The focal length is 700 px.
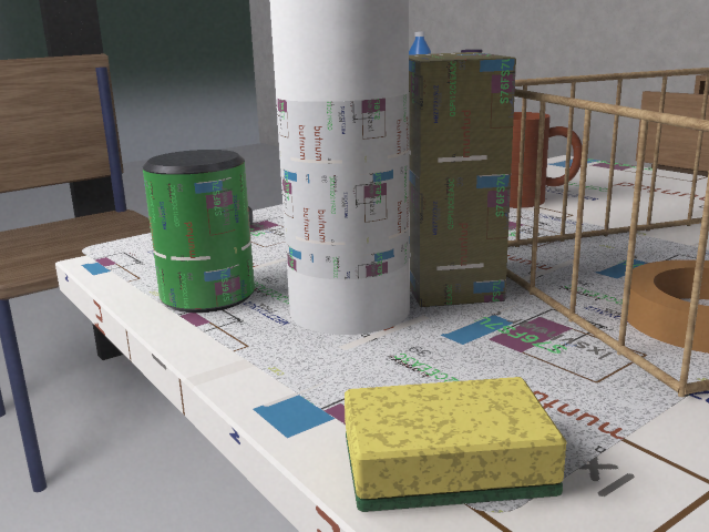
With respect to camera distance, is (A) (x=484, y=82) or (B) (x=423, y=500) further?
(A) (x=484, y=82)

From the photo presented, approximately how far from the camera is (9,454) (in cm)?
158.6

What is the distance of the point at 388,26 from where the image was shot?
0.42 metres

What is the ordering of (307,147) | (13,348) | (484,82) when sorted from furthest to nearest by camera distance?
1. (13,348)
2. (484,82)
3. (307,147)

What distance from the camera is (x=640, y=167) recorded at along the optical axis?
40.0 cm

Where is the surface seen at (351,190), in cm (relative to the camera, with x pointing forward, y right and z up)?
(44.5, -0.2, 4.8)

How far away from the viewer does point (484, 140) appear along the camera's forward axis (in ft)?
1.59

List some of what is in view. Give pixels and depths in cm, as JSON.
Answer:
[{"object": "box", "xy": [460, 175], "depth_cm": 48.9}, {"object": "can", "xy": [199, 228], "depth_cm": 49.6}, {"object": "sponge", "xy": [451, 444], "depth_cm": 30.1}]

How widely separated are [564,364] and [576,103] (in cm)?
16.3

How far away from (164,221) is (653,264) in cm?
35.6

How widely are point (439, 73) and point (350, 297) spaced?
159 mm

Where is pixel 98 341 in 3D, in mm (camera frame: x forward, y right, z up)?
(2010, -739, -218)

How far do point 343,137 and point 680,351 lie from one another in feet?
0.81

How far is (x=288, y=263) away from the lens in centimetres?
49.1

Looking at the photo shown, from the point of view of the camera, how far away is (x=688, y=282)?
1.695 ft

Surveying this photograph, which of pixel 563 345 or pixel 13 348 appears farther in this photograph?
pixel 13 348

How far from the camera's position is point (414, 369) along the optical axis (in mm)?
428

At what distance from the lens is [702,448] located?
0.34m
